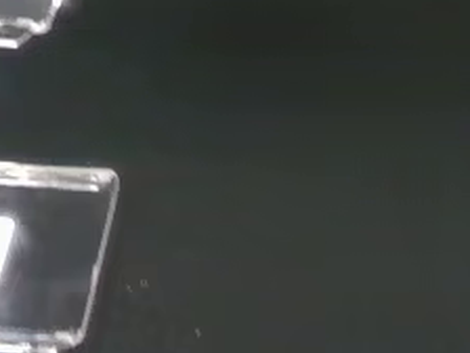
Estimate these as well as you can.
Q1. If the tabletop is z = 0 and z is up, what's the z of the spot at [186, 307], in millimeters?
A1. Measured up from the tabletop, the spot at [186, 307] is at 0 millimeters.

